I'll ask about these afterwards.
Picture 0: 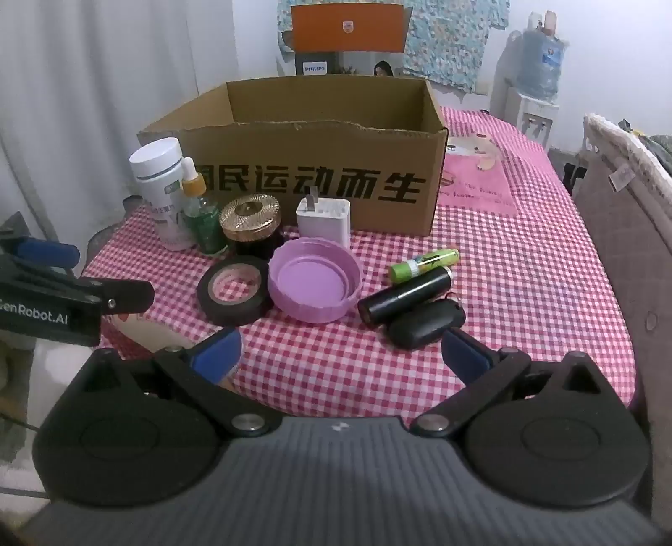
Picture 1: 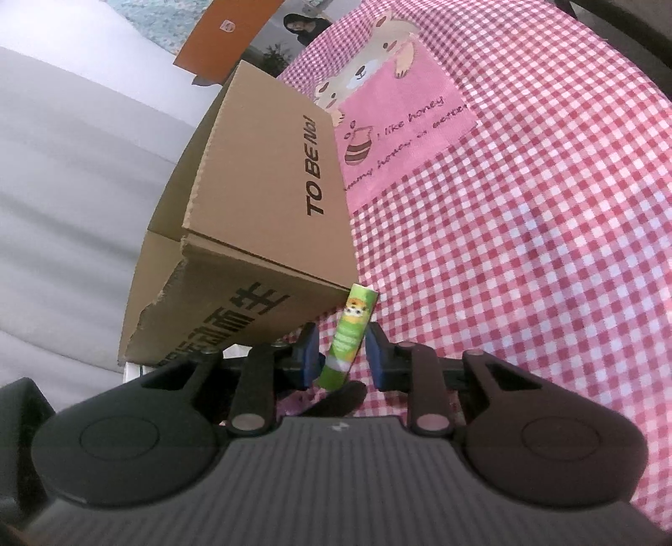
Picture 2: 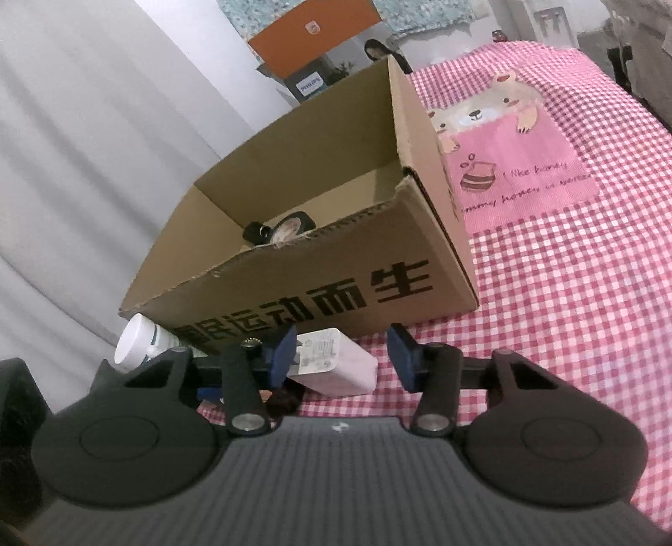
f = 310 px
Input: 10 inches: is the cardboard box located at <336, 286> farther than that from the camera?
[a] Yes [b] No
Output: [b]
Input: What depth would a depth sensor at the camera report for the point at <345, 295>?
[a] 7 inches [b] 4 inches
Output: [a]
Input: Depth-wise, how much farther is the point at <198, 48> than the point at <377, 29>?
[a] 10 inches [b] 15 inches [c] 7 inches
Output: [a]
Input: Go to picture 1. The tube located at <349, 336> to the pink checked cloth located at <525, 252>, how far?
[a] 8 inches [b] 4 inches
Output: [b]
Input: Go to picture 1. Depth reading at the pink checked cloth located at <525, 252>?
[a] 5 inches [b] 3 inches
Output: [a]
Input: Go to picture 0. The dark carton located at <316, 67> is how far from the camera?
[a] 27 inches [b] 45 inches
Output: [b]
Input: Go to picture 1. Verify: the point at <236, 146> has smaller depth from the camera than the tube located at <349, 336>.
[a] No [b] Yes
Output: [a]
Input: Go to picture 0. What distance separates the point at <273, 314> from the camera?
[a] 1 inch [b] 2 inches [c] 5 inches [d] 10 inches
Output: [d]
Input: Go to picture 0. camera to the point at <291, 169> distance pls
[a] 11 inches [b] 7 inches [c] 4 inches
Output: [a]
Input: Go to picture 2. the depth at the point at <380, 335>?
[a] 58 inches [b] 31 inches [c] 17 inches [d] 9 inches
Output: [d]
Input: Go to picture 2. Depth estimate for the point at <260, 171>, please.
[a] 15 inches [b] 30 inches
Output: [a]
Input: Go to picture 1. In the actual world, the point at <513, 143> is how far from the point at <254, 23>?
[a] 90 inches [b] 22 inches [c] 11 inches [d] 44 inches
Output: [d]
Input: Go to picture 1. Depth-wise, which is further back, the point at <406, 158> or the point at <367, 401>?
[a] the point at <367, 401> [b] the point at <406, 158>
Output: [b]
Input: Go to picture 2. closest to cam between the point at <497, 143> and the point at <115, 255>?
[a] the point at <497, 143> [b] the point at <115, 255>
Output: [a]
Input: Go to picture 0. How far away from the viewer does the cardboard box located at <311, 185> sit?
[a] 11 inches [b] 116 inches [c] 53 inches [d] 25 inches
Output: [a]
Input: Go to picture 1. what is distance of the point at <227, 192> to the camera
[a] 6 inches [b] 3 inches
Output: [a]
